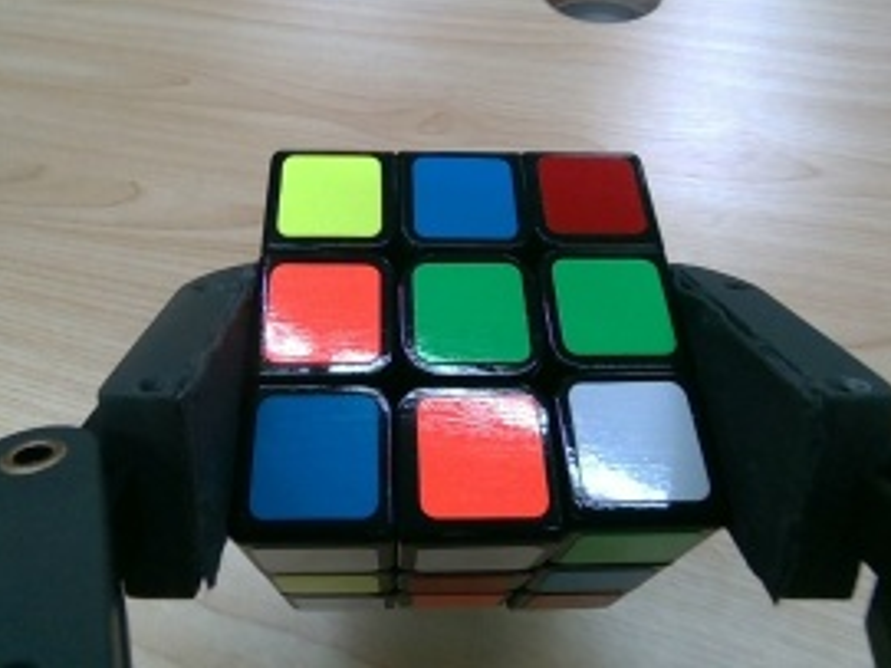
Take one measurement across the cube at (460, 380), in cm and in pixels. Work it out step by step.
True span ≈ 5.2 cm
Opposite edges: (254, 380), (692, 380)
Apparent span = 692 - 254 = 438 px
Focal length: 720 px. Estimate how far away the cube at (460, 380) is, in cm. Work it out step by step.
Depth = focal length * true span / apparent span = 720 * 5.2 / 438 = 8.5 cm
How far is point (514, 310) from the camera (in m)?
0.090
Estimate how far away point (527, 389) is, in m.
0.084
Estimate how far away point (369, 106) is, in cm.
26.8
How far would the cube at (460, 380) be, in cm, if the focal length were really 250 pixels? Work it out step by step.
Depth = focal length * true span / apparent span = 250 * 5.2 / 438 = 3.0 cm
